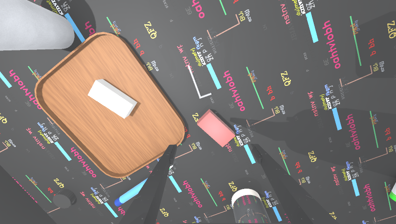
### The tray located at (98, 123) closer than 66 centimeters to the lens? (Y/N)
Y

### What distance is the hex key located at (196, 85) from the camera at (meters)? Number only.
0.251

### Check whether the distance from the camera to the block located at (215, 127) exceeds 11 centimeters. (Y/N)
Y

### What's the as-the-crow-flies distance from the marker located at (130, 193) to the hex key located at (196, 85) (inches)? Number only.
9.2

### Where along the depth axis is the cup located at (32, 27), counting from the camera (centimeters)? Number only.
17.2

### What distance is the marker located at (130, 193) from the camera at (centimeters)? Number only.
30.2

